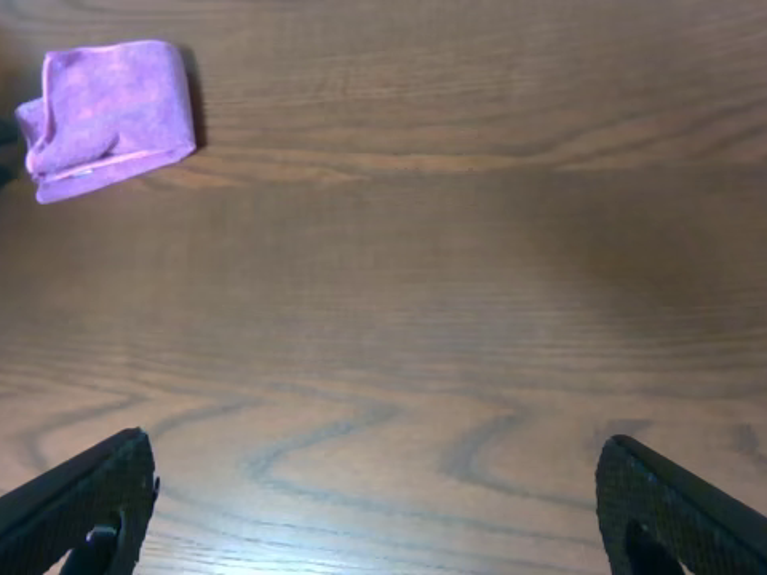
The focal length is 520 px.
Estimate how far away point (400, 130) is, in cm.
42.4
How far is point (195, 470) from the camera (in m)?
0.370
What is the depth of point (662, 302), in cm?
34.2
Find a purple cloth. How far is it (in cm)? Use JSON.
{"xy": [107, 128], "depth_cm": 43.3}
